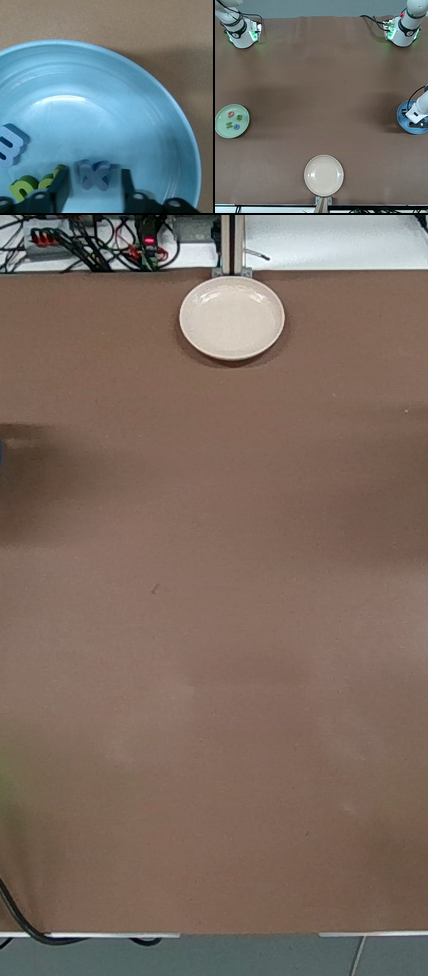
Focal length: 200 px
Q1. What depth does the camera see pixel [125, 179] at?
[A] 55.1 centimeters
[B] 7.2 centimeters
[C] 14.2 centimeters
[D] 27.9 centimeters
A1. [C]

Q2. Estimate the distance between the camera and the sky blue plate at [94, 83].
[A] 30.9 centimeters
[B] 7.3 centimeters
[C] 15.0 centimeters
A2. [C]

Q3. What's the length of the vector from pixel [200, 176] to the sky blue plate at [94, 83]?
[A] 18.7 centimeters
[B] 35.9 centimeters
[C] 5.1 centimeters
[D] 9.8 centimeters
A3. [D]

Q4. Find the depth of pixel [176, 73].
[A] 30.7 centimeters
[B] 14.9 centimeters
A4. [B]

